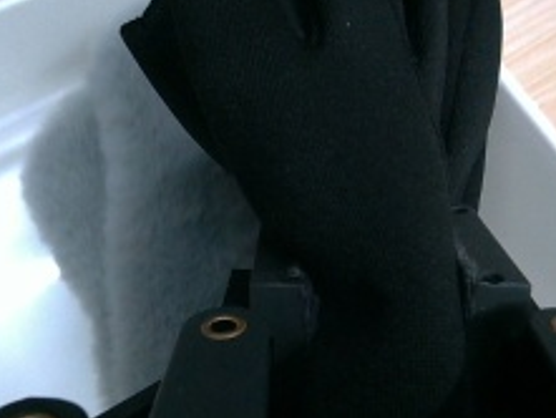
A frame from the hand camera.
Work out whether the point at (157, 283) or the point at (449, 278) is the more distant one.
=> The point at (157, 283)
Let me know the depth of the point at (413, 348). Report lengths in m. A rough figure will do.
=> 0.08 metres
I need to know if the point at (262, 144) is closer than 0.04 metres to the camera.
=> No
